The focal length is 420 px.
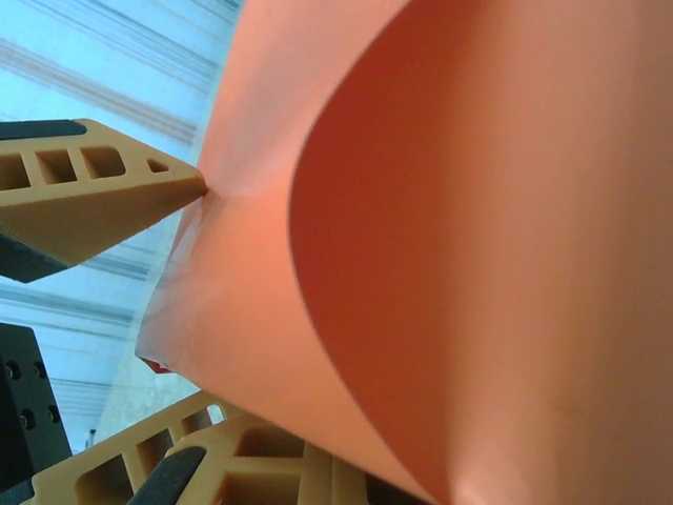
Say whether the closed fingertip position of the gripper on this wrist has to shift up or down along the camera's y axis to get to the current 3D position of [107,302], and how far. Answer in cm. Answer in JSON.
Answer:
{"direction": "down", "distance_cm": 4.4}

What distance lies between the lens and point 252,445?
72 mm

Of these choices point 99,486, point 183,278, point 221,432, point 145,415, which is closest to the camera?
point 221,432

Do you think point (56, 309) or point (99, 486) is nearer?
point (99, 486)

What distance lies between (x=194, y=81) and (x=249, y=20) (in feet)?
1.740

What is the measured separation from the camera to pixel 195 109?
2.090 feet

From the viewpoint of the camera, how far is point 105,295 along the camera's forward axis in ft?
1.996

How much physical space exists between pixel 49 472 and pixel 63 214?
0.069m

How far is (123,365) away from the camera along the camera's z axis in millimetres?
545

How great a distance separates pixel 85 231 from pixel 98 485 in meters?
0.077

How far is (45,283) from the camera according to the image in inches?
22.43

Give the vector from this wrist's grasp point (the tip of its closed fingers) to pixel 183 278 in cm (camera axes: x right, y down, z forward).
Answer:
(-4.5, -2.6, 2.8)

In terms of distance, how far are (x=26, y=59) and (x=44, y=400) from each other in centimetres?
57.4

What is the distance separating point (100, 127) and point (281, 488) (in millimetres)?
115

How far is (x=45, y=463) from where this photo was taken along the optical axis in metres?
0.125

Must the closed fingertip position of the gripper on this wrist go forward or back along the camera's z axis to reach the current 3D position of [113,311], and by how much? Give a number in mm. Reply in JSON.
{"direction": "forward", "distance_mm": 522}

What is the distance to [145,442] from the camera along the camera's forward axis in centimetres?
9.6

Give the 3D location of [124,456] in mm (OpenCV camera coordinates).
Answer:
(-47, 47, 93)

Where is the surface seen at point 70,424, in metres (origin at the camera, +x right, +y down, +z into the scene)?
(-0.391, 0.259, 0.610)

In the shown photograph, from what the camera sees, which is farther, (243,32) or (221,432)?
(243,32)

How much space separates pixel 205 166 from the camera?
0.151 meters

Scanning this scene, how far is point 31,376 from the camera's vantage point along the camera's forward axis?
0.447 ft

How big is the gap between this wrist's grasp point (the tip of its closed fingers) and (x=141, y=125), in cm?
62.4

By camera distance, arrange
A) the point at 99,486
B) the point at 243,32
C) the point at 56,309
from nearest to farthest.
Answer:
the point at 99,486
the point at 243,32
the point at 56,309

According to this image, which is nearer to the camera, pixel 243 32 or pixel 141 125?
pixel 243 32

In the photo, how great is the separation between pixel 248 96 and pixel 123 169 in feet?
0.148

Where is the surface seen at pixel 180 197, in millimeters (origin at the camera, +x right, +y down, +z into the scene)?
(-51, -17, 136)
